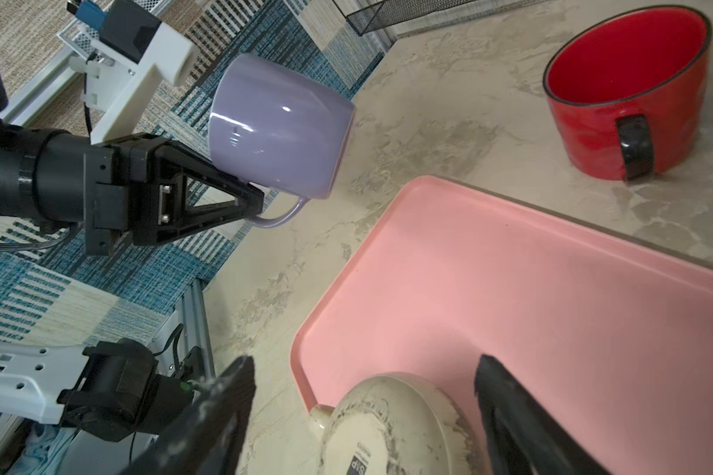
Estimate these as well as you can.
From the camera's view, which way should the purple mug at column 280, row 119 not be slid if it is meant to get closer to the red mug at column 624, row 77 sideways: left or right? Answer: left
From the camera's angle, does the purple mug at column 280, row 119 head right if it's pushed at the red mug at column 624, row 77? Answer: yes
